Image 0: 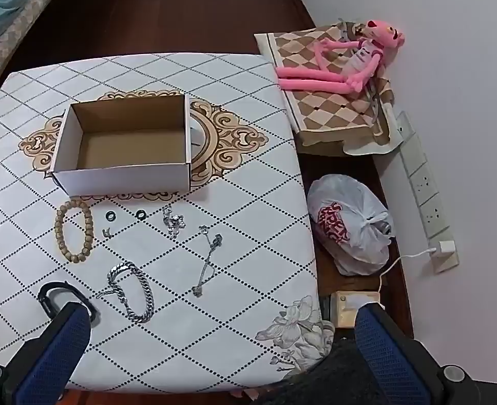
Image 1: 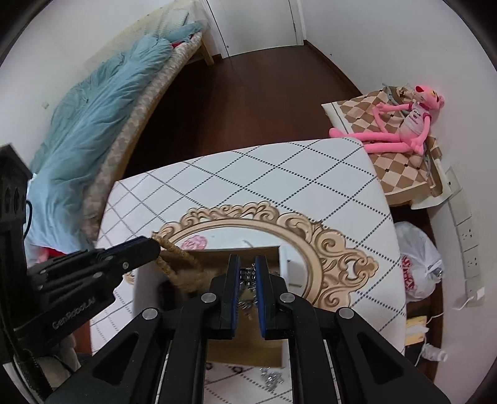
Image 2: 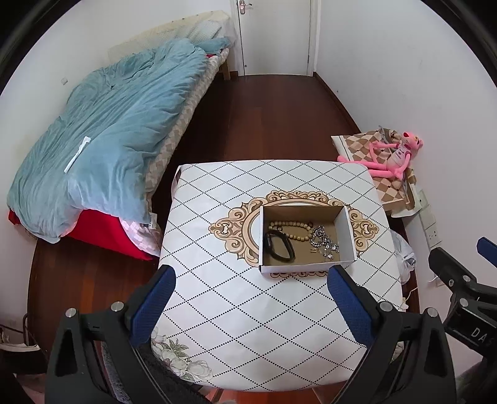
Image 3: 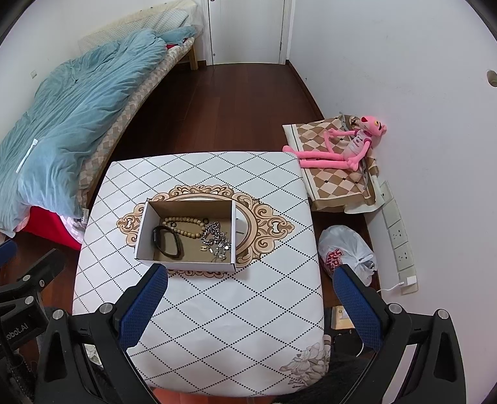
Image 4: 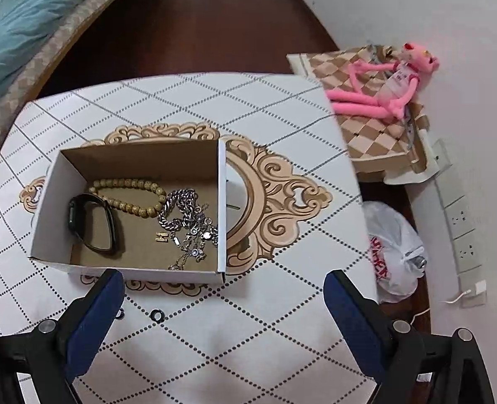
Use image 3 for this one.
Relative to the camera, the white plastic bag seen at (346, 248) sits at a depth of 69cm.
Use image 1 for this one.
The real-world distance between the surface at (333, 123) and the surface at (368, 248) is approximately 57cm.
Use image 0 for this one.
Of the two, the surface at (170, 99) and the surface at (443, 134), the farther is the surface at (443, 134).
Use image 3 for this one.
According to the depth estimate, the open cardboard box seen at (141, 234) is 33cm from the camera.
